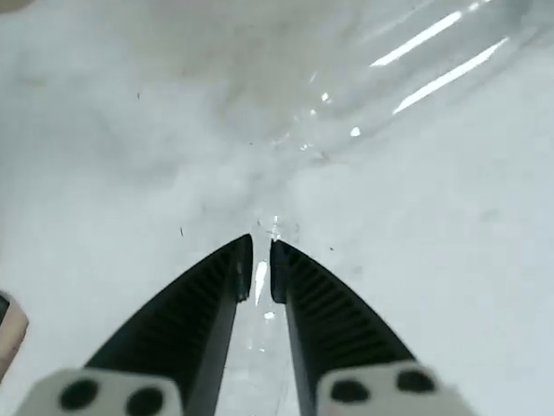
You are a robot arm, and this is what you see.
Along the viewing direction, how far away is pixel (64, 184)? Answer in a sentence.
The camera is 17.4 cm from pixel (64, 184).

Checking: how far is pixel (135, 35) from my camera right now? Tell me briefly.
16.1 cm from the camera.

Please verify whether the lens is less than 10 cm from pixel (278, 112).
nope

Is distance camera to pixel (206, 13) smaller than 12 cm?
nope

For this photo, is pixel (177, 50) or pixel (395, 167) closer to the camera? Answer in a sentence.
Pixel (177, 50) is nearer the lens.

Find the distance between pixel (41, 200) and the camera. Tell me briefly.
About 17.5 cm.

